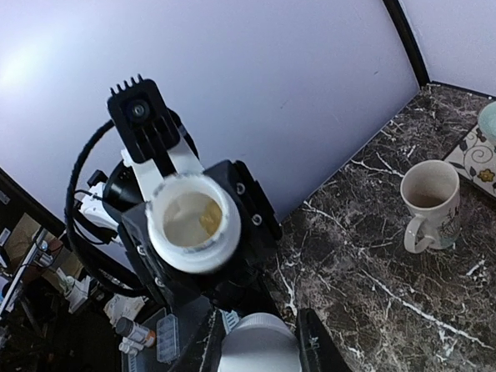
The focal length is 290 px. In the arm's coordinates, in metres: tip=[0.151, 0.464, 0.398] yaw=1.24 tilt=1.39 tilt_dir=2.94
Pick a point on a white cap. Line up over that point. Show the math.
White cap: pixel (260, 347)
Spot straight below the gripper: (260, 321)
Error right in the image ≈ 0.005 m
Error up in the image ≈ -0.013 m
Image right, in the arm's axes = (cos(yaw), sin(yaw)) = (cos(1.24), sin(1.24)) = (0.325, 0.946)
Image up, in the arm's axes = (-sin(yaw), cos(yaw)) = (-0.946, 0.325)
Move = error right × image right + error up × image up = 0.005 × (0.325, 0.946) + (-0.013) × (-0.946, 0.325) = (0.014, 0.001) m
Goal = tip + move = (0.151, 0.464) + (0.014, 0.001) = (0.165, 0.465) m
Length of the move = √(0.014² + 0.001²) = 0.014 m
Lined up before moving (within 0.02 m)? 0.014 < 0.02, so yes
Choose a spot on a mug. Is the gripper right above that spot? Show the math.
Mug: pixel (430, 184)
Spot straight below the gripper: (260, 321)
Error right in the image ≈ 0.136 m
Error up in the image ≈ 0.265 m
Image right, in the arm's axes = (cos(yaw), sin(yaw)) = (cos(1.24), sin(1.24)) = (0.325, 0.946)
Image up, in the arm's axes = (-sin(yaw), cos(yaw)) = (-0.946, 0.325)
Move = error right × image right + error up × image up = 0.136 × (0.325, 0.946) + 0.265 × (-0.946, 0.325) = (-0.206, 0.215) m
Goal = tip + move = (0.151, 0.464) + (-0.206, 0.215) = (-0.055, 0.679) m
Length of the move = √((-0.206)² + 0.215²) = 0.298 m
Lined up (within 0.02 m)? 0.298 ≥ 0.02, so no
